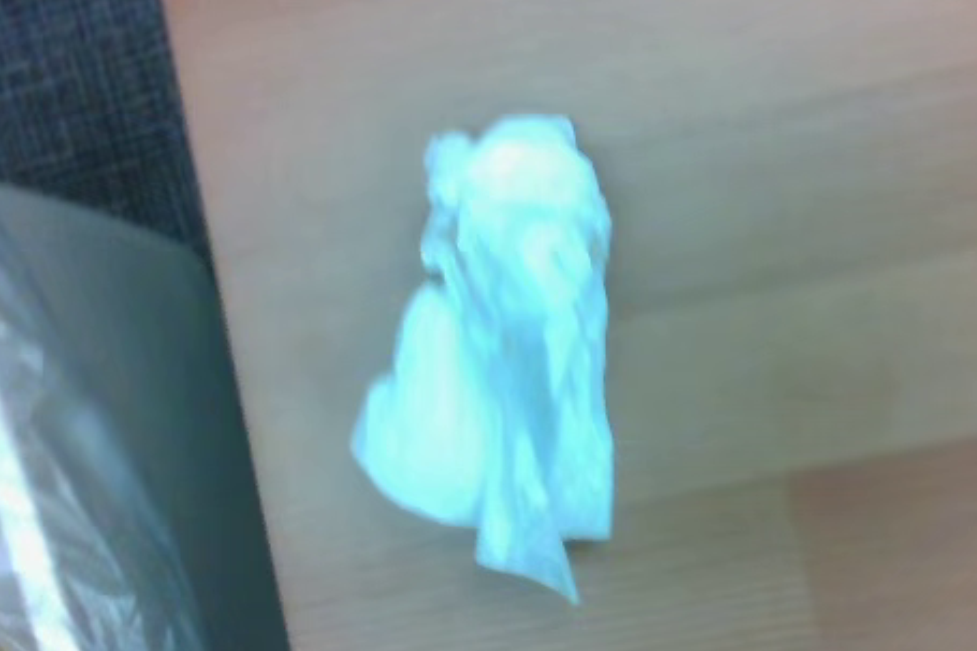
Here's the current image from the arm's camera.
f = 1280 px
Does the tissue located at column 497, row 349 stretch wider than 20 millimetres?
Yes

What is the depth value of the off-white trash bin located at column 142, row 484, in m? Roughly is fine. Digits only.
0.47

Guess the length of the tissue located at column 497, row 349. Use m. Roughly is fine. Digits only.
0.10

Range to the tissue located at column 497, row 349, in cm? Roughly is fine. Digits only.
29

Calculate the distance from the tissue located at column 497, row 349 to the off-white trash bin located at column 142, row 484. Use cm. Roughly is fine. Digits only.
23

